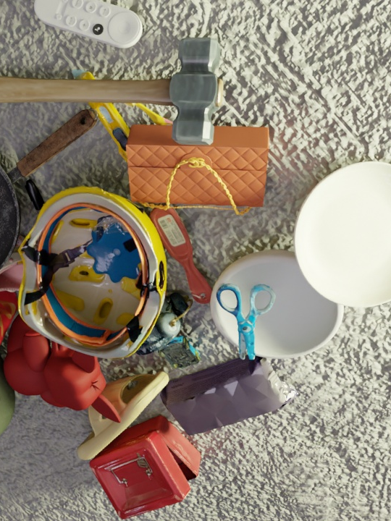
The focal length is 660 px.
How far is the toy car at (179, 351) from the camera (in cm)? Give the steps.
Edge pixels: (173, 338), (195, 364)
True size across the line of sight ~ 5.3 cm
Size in pixels = sqrt((195 - 173)**2 + (364 - 338)**2) = 34 px
Distance from the camera = focal length * true size / size in pixels = 660 * 5.3 / 34 = 102.9 cm
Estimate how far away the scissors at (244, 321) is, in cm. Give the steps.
Edge pixels: (253, 286), (253, 359)
True size across the line of sight ~ 10.2 cm
Size in pixels = 359 - 286 = 73 px
Distance from the camera = focal length * true size / size in pixels = 660 * 10.2 / 73 = 92.2 cm
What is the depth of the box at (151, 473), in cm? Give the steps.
Edge pixels: (104, 493), (191, 443)
True size across the line of sight ~ 17.8 cm
Size in pixels = sqrt((191 - 104)**2 + (493 - 443)**2) = 100 px
Distance from the camera = focal length * true size / size in pixels = 660 * 17.8 / 100 = 117.5 cm
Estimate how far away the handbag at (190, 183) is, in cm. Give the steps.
Edge pixels: (127, 163), (266, 166)
True size across the line of sight ~ 17.8 cm
Size in pixels = sqrt((266 - 127)**2 + (166 - 163)**2) = 139 px
Distance from the camera = focal length * true size / size in pixels = 660 * 17.8 / 139 = 84.5 cm
